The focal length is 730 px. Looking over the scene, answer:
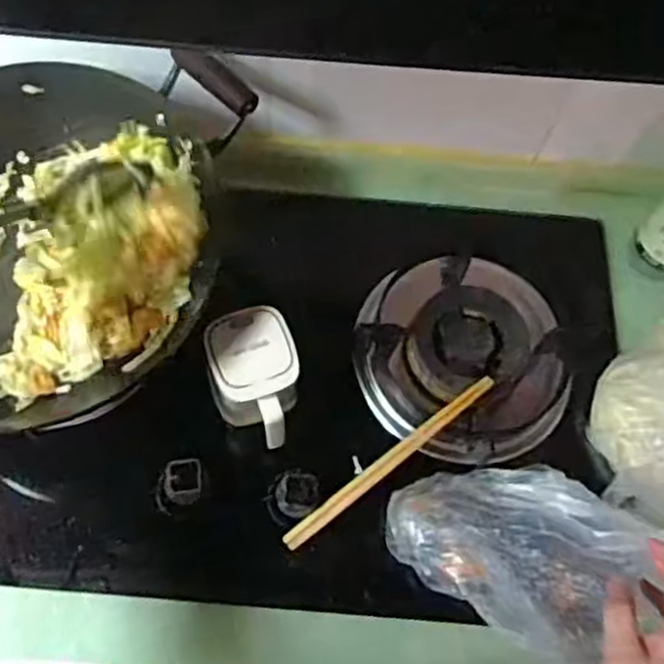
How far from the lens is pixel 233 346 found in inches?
25.23

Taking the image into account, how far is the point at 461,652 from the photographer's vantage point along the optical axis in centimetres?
67.8

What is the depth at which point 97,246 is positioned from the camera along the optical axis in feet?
1.963

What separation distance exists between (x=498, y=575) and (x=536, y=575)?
0.033 metres

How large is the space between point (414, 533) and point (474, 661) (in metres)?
0.121

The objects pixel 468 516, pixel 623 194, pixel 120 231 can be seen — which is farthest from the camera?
pixel 623 194

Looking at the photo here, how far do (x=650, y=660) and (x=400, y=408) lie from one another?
0.325m

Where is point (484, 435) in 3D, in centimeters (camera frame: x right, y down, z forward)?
(14.6, 9.9, 71.9)

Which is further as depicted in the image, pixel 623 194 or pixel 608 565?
pixel 623 194

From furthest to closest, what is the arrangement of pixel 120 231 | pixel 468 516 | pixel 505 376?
pixel 505 376 → pixel 468 516 → pixel 120 231

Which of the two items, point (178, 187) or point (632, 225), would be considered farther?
point (632, 225)

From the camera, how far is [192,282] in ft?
2.168

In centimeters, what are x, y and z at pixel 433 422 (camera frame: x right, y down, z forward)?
(9.4, 8.4, 69.3)

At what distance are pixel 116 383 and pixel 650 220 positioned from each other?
22.95 inches

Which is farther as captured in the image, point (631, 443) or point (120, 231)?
point (631, 443)

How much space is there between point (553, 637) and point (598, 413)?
8.91 inches

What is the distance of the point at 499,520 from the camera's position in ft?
2.150

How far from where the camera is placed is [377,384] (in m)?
0.760

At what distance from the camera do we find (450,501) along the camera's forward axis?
0.675 m

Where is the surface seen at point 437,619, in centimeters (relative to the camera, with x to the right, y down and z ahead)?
(9.4, 25.8, 68.0)

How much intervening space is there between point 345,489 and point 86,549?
24.9 cm

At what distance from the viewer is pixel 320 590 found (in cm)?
70.3

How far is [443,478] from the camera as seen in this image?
712mm
